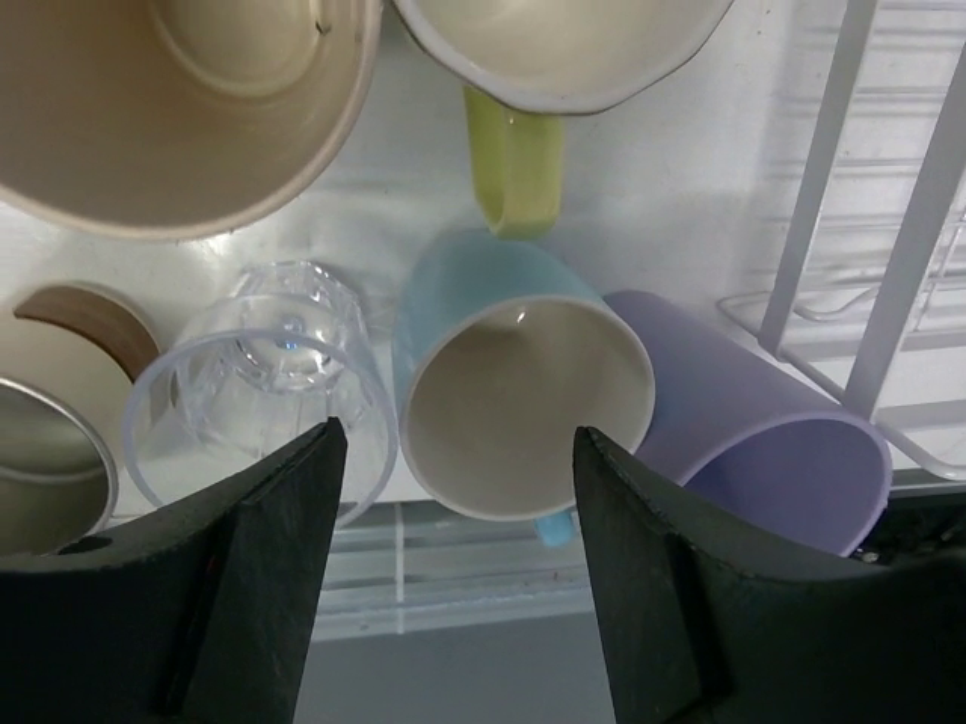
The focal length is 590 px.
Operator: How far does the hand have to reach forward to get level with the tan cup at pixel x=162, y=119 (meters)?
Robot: approx. 0.071m
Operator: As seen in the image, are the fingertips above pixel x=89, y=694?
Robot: yes
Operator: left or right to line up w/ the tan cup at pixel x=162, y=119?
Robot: left
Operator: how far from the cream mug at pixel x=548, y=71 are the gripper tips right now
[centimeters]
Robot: approx. 9.1cm
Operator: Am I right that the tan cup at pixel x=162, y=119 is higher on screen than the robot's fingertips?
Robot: yes
